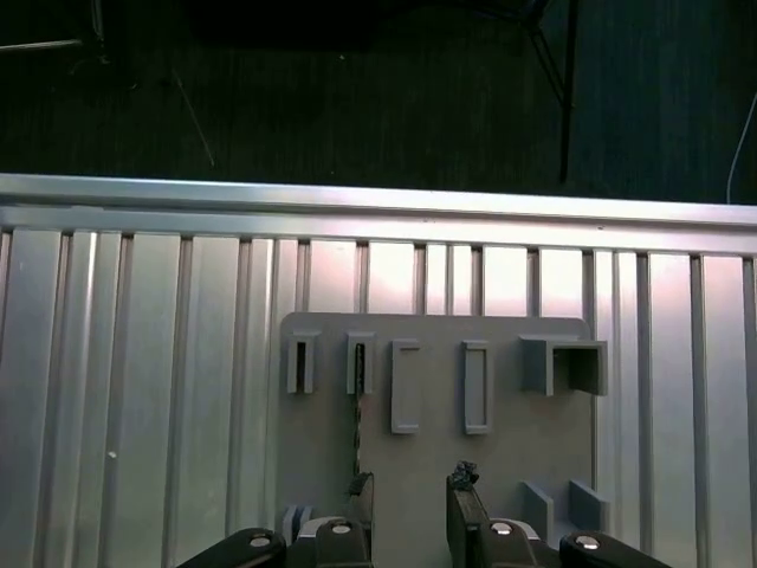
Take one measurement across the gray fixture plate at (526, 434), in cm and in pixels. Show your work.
Physical span ≈ 20.8 cm
Edge pixels: (279, 438), (591, 445)
Span in the image = √((591 - 279)² + (445 - 438)²) = 312 px
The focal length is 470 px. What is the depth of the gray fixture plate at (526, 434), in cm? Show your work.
Depth = focal length · physical span / span in the image = 470 · 20.8 / 312 = 31.3 cm
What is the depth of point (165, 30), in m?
1.12
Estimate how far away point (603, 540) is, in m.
0.11
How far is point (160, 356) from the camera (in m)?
0.31
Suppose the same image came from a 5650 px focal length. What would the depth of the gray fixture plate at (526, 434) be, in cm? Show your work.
Depth = focal length · physical span / span in the image = 5650 · 20.8 / 312 = 376.7 cm
